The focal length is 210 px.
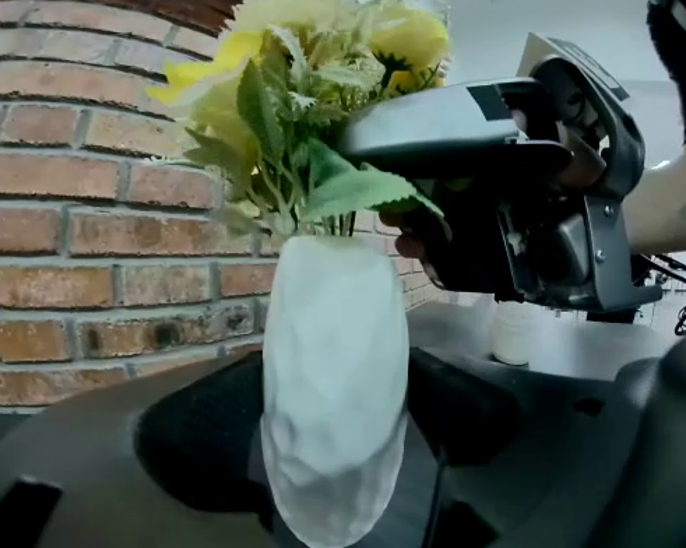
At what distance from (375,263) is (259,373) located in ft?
0.198

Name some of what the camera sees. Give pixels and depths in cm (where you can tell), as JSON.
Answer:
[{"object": "white faceted vase", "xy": [330, 387], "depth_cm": 7.1}, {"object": "flowers", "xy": [298, 81]}]

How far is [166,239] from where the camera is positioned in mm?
206

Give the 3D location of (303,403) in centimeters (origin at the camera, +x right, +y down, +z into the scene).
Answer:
(-1.4, 4.7, 7.1)

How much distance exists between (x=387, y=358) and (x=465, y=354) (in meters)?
0.402

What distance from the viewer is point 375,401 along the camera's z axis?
0.237 ft

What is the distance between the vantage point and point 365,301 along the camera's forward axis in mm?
72

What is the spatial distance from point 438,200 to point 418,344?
404 mm

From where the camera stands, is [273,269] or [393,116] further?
[273,269]

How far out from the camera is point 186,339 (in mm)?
234

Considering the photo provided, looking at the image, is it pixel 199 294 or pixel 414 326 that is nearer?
pixel 199 294

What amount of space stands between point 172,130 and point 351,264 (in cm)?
29.9

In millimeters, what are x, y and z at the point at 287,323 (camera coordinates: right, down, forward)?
(-19, 17, 71)

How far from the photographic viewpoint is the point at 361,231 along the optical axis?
0.484m

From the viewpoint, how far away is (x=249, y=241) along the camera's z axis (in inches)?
11.37

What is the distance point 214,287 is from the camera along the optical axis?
0.845 ft

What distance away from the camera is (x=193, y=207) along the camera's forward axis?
22.5cm
